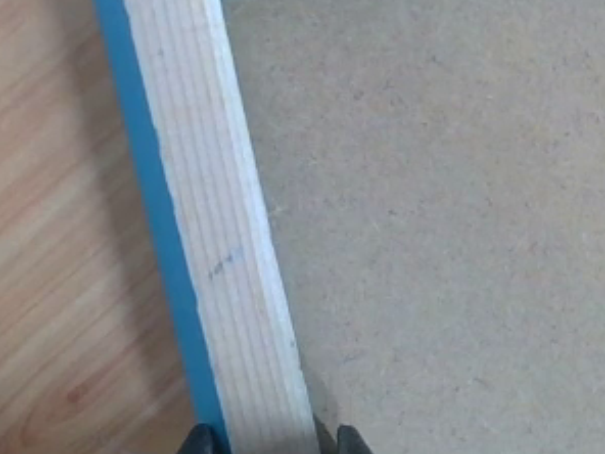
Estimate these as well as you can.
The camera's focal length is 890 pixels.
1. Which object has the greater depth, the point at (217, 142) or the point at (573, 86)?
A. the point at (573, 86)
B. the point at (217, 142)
A
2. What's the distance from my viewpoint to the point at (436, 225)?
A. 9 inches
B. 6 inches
B
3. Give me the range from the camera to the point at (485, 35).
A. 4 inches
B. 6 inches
B
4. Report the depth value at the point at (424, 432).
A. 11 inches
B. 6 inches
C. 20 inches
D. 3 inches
B
